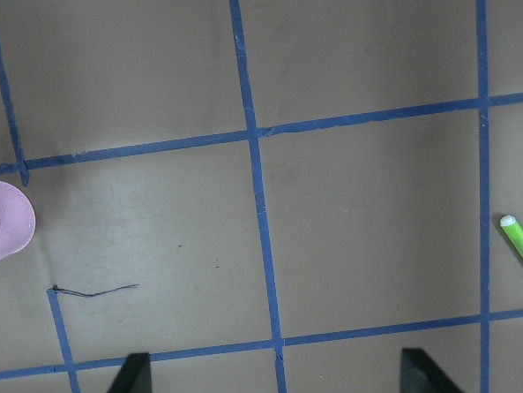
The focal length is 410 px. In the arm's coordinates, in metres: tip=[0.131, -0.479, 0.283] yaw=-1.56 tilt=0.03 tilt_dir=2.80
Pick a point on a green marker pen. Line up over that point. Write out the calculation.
Green marker pen: at (510, 225)
Going straight down, the gripper lands at: (257, 227)
Gap right in the image ≈ 0.266 m
Gap up in the image ≈ -0.003 m
Image right, in the arm's axes = (cos(yaw), sin(yaw)) = (cos(-1.56), sin(-1.56)) = (0.011, -1.000)
Image up, in the arm's axes = (-sin(yaw), cos(yaw)) = (1.000, 0.011)
Move = gap right × image right + gap up × image up = 0.266 × (0.011, -1.000) + (-0.003) × (1.000, 0.011) = (0.000, -0.266) m
Target = tip + move = (0.131, -0.479) + (0.000, -0.266) = (0.131, -0.745) m
Length of the move = √(0.000² + (-0.266)²) = 0.266 m
Lined up already (within 0.02 m)? 0.266 ≥ 0.02, so no
